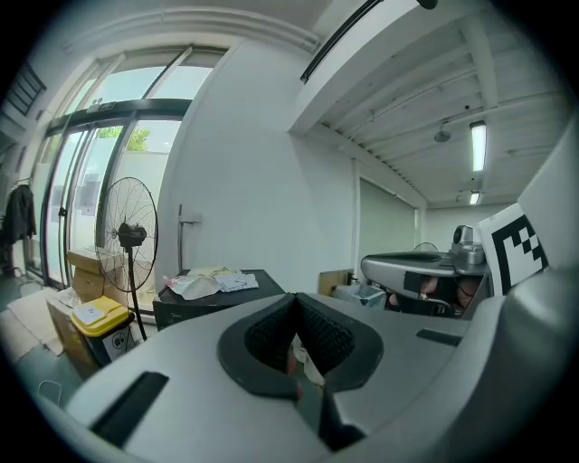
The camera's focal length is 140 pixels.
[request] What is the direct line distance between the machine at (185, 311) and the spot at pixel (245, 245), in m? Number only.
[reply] 0.83
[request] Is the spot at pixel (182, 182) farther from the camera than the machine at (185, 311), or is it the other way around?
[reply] spot at pixel (182, 182)
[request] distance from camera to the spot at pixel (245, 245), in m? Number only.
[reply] 1.20
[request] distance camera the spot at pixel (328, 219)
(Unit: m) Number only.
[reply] 1.67
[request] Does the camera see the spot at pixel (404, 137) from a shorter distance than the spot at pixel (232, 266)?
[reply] no
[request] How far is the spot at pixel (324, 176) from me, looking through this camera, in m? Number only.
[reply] 1.64
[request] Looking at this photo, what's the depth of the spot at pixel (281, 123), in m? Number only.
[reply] 1.35
